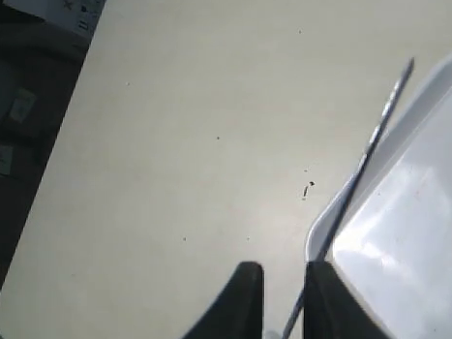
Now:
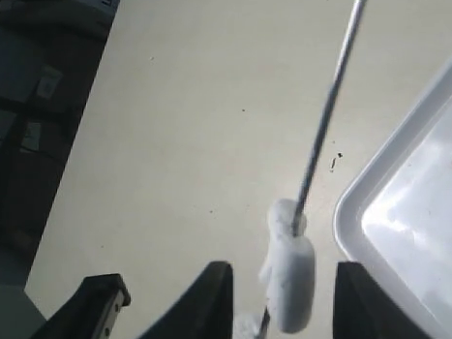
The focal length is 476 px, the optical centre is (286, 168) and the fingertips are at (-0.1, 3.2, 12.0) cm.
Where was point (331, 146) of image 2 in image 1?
[303, 175]
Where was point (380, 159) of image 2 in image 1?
[352, 184]
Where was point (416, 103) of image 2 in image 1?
[385, 132]
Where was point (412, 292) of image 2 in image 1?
[382, 319]
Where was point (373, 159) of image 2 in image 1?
[343, 187]
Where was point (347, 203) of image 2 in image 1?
[320, 229]
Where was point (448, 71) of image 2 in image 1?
[414, 103]
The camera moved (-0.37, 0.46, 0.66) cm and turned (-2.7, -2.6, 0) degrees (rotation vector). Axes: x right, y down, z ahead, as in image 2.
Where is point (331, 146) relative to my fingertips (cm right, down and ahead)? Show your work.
Match in image 1: (303, 175)
Lens distortion: small
With the camera's turn undone = (303, 175) rotated by (2.7, 2.6, 0) degrees = (325, 153)
Parallax in y = 153 - 146 = 7 px, too small to triangulate
Depth by eye ≈ 37.9 cm
Right of the camera = (x - centre x) * depth / focal length = (331 - 286) * 37.9 / 476 = 3.6 cm
Down from the camera = (y - centre y) * depth / focal length = (146 - 168) * 37.9 / 476 = -1.8 cm
From the fingertips = (right, down, depth) - fingertips = (3.6, -1.8, 37.9) - (-0.1, 3.2, 12.0) = (3.7, -5.0, 25.9) cm
Between the fingers? no
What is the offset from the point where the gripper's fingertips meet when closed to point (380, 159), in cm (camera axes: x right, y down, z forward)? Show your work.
Match in image 1: (352, 184)
Lens distortion: small
With the camera's turn undone = (352, 184) rotated by (2.7, 2.6, 0) degrees = (374, 162)
Parallax in x = 374 - 380 = -6 px, too small to triangulate
Depth by eye ≈ 33.2 cm
Right of the camera = (x - centre x) * depth / focal length = (380 - 286) * 33.2 / 476 = 6.6 cm
Down from the camera = (y - centre y) * depth / focal length = (159 - 168) * 33.2 / 476 = -0.6 cm
From the fingertips = (right, down, depth) - fingertips = (6.6, -0.6, 33.2) - (-0.1, 3.2, 12.0) = (6.7, -3.8, 21.2) cm
Between the fingers? no
